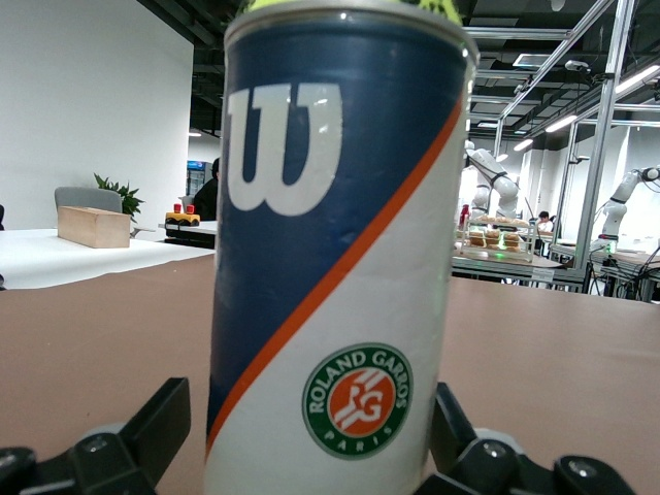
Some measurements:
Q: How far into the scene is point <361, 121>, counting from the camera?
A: ~8.5 cm
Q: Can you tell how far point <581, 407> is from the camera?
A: ~37.0 cm
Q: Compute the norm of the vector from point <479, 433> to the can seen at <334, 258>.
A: ~9.2 cm
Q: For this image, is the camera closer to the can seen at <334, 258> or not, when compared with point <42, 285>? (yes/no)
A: yes
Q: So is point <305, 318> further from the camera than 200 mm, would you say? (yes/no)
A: no
